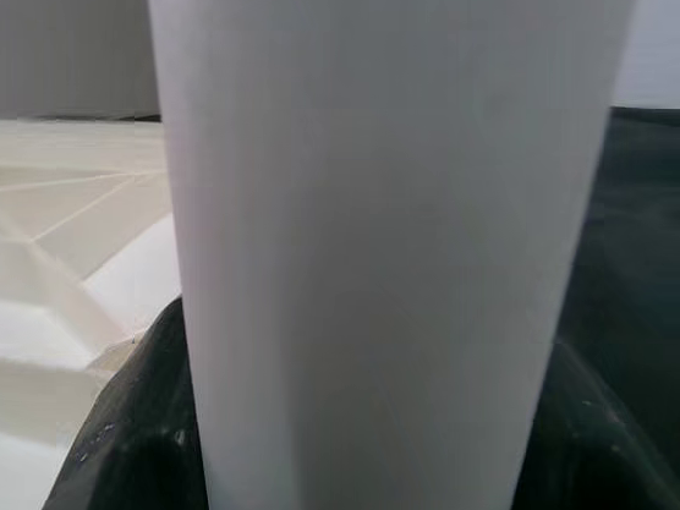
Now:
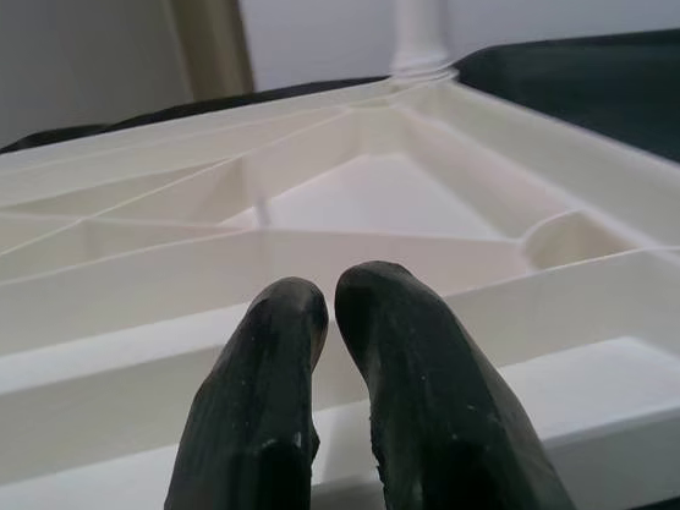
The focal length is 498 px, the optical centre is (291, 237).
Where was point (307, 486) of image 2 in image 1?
on the gripper
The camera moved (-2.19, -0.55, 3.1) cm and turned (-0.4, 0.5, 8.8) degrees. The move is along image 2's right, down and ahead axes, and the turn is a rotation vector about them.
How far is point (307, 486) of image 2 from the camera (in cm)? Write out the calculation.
In image 1: it moves with the camera, so can't triangulate
Estimated depth ≈ 6.1 cm
